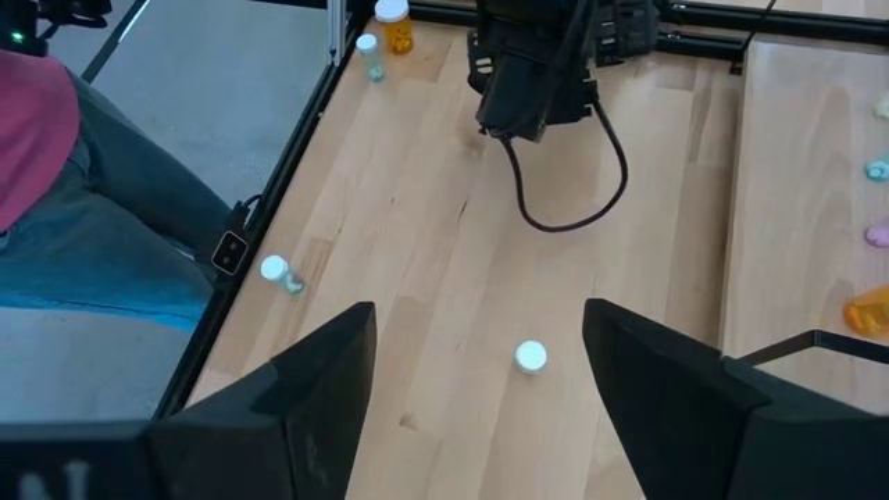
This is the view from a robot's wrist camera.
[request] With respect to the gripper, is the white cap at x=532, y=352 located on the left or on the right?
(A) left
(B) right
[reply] (B)
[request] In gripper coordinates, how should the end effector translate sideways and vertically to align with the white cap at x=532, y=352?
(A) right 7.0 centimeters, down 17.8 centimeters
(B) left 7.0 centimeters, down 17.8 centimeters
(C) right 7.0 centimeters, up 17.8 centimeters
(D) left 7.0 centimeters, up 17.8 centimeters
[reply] (A)
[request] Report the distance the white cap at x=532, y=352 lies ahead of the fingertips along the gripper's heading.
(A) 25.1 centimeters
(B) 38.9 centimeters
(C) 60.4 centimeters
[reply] (A)
